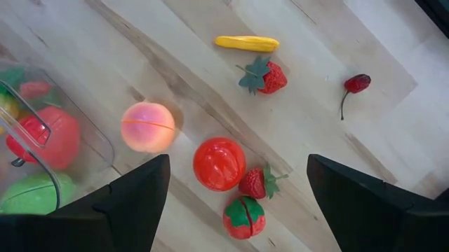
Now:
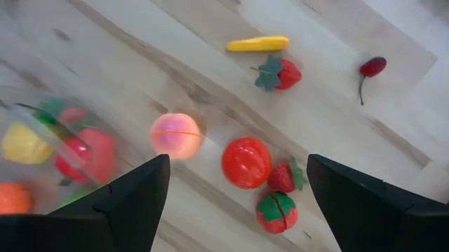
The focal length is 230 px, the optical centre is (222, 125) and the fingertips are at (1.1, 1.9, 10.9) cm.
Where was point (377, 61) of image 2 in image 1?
[362, 78]
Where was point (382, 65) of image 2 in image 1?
[366, 83]
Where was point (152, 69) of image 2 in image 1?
[132, 53]
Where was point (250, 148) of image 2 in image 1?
[225, 149]
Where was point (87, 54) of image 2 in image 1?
[62, 25]
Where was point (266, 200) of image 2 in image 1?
[235, 205]
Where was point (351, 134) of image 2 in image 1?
[328, 147]
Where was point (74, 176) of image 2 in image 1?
[26, 157]
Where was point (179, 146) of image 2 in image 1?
[151, 138]
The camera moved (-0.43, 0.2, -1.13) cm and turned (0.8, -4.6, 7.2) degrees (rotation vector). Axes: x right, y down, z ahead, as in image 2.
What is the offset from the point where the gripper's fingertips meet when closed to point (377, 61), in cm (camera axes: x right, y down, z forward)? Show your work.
In image 1: (362, 78)
Lens distortion: small
With the camera's turn undone = (362, 78) rotated by (-0.8, 4.6, -7.2) degrees = (381, 60)
Parallax in x = 381 − 377 = 4 px, too small to triangulate
Depth ≈ 23.2 cm
Right of the camera = (x − centre x) × depth / focal length = (377 − 222) × 23.2 / 230 = 15.6 cm
Down from the camera = (y − centre y) × depth / focal length = (61 − 125) × 23.2 / 230 = -6.5 cm
From the fingertips = (right, down, depth) − fingertips = (15.6, -6.5, 23.2) − (1.1, 1.9, 10.9) = (14.5, -8.4, 12.3) cm
Would the fingertips close on that exact spot? no
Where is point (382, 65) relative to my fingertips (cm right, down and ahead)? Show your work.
In image 1: (366, 83)
Lens distortion: small
With the camera's turn undone = (366, 83) rotated by (-0.8, 4.6, -7.2) degrees = (386, 64)
Parallax in x = 386 − 382 = 4 px, too small to triangulate
Depth ≈ 23.1 cm
Right of the camera = (x − centre x) × depth / focal length = (382 − 222) × 23.1 / 230 = 16.1 cm
Down from the camera = (y − centre y) × depth / focal length = (65 − 125) × 23.1 / 230 = -6.0 cm
From the fingertips = (right, down, depth) − fingertips = (16.1, -6.0, 23.1) − (1.1, 1.9, 10.9) = (15.0, -7.9, 12.2) cm
Would the fingertips close on that exact spot? no
